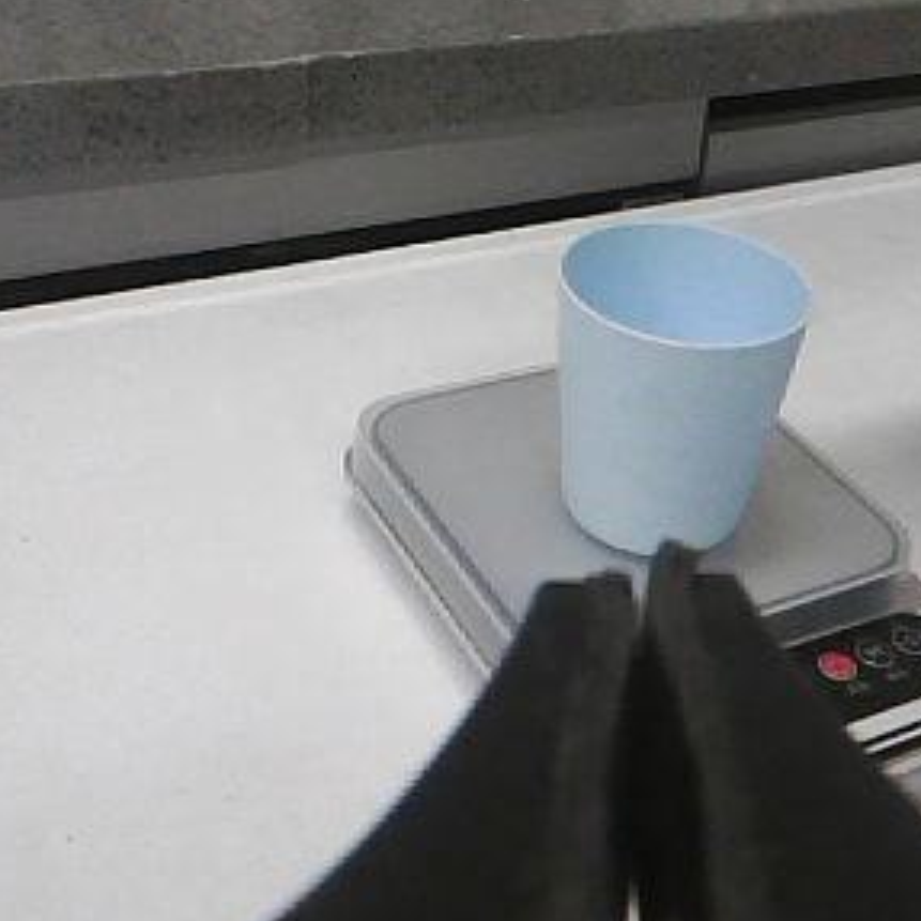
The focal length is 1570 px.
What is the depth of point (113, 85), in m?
0.591
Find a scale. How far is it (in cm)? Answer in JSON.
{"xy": [450, 466], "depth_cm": 50.1}
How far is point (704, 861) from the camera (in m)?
0.084
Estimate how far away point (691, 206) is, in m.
0.786
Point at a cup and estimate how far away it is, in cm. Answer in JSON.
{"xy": [685, 316], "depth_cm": 49.0}
